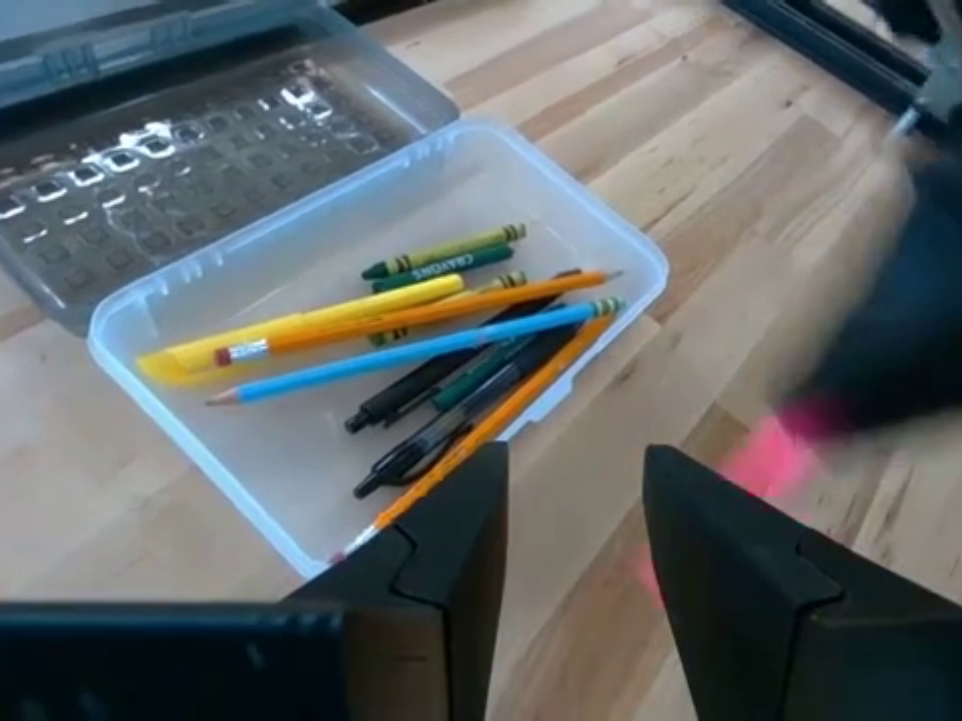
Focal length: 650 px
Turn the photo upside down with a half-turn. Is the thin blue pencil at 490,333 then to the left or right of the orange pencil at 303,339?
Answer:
left
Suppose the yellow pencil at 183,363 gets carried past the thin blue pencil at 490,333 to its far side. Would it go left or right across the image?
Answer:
right
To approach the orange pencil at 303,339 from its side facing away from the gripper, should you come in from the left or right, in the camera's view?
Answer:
left
